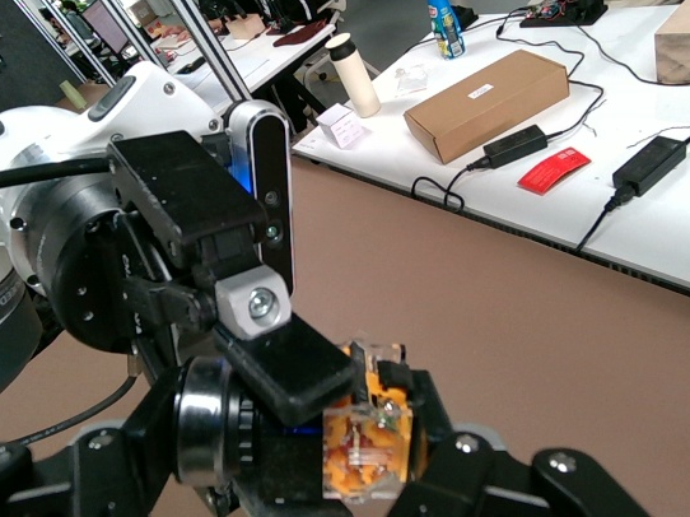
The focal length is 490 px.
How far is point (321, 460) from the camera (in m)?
0.132
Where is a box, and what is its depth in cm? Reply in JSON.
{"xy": [525, 83], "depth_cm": 97.1}
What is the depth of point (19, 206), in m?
0.211
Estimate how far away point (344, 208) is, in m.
1.039
